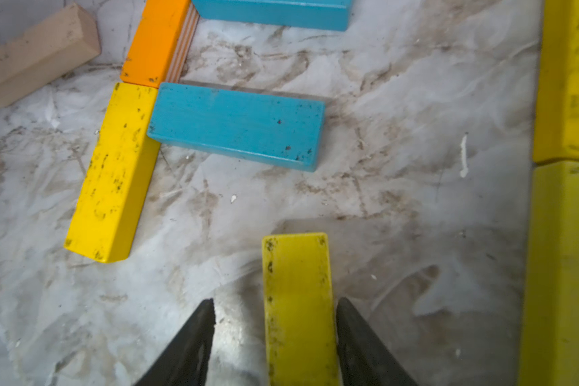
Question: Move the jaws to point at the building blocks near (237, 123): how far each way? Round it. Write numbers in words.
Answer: left two centimetres, then up six centimetres

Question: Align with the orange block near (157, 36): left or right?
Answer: left

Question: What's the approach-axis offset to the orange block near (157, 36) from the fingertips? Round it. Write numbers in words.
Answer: nine centimetres

